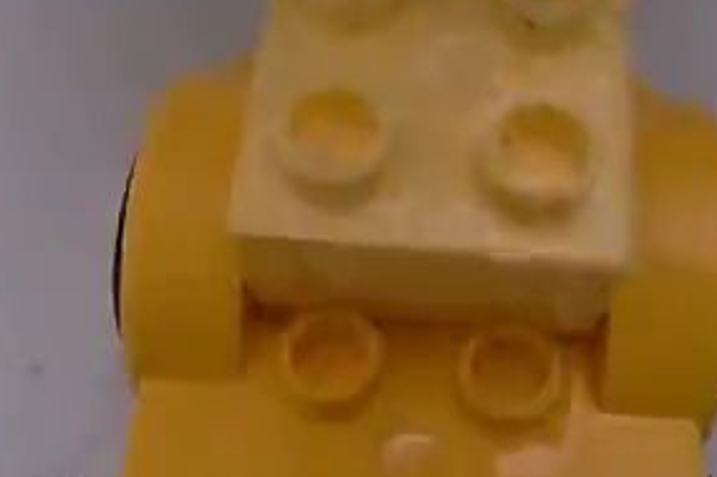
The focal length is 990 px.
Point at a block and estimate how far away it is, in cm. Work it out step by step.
Location: (432, 170)
Opposite edges: (251, 86), (633, 123)
Size in pixels = sqrt((633 - 251)^2 + (123 - 86)^2) = 384 px
Real size ≈ 3.3 cm
Depth = focal length * real size / size in pixels = 990 * 3.3 / 384 = 8.5 cm
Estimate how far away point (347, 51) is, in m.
0.086
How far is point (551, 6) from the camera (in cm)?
8.6
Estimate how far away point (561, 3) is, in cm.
8.6
